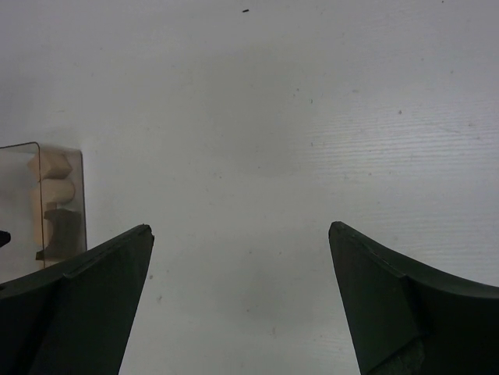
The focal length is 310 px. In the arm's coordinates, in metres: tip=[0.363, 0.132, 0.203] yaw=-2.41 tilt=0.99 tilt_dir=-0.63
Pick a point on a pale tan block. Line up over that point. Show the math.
Pale tan block: at (54, 166)
Spot straight below the gripper: (297, 221)
Error right in the picture: about -0.300 m
Error up in the picture: about 0.070 m
Picture right, in the arm's axes = (cos(yaw), sin(yaw)) = (cos(-2.41), sin(-2.41)) = (-0.744, -0.668)
Picture up, in the arm's axes = (-sin(yaw), cos(yaw)) = (0.668, -0.744)
Move = error right * picture right + error up * picture up = -0.300 * (-0.744, -0.668) + 0.070 * (0.668, -0.744) = (0.270, 0.148) m
New position = tip + move = (0.363, 0.132) + (0.270, 0.148) = (0.633, 0.280) m
Distance to move = sqrt(0.270^2 + 0.148^2) = 0.308 m
Lined up already (within 0.02 m)? 0.308 >= 0.02, so no
